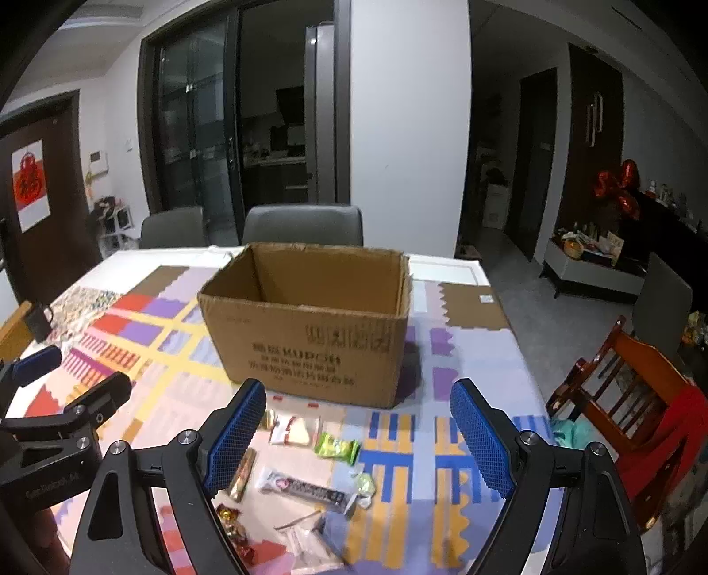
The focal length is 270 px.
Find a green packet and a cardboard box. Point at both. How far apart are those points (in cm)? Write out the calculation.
Green packet: pixel (337, 449), depth ≈ 27.0 cm
Cardboard box: pixel (309, 327), depth ≈ 25.9 cm
Gap in the image plane ≈ 14.0 cm
Depth gap = 27.0 - 25.9 = 1.1 cm
Straight-line distance = sqrt(gap in the image plane^2 + depth gap^2) = sqrt(14.0^2 + 1.1^2) = 14.0 cm
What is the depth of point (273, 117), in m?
2.951
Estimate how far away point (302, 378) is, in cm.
31.0
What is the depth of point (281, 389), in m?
0.335
